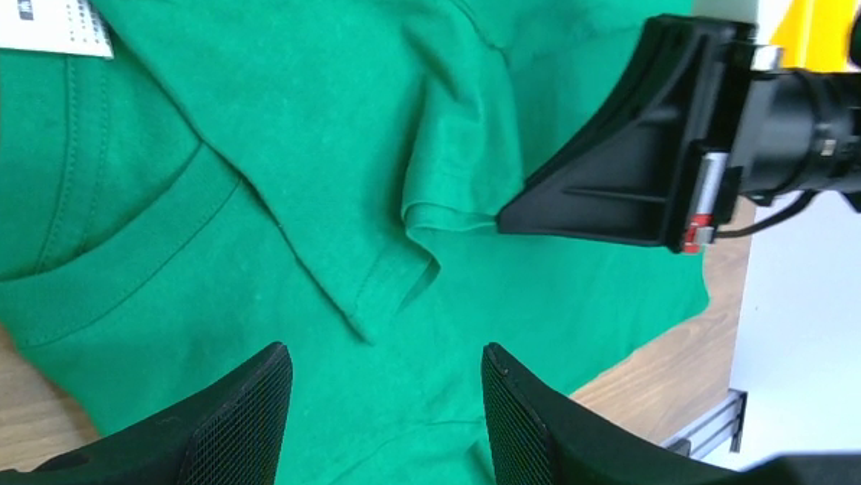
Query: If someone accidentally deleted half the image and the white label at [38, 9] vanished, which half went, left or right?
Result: Left.
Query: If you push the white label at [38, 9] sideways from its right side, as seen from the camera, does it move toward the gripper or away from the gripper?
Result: Away from the gripper.
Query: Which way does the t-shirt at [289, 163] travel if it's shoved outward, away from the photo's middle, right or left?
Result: Left.
